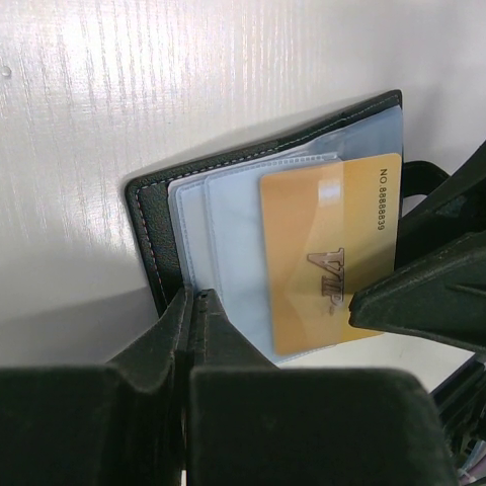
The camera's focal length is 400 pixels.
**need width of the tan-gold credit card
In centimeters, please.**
5.2 centimeters

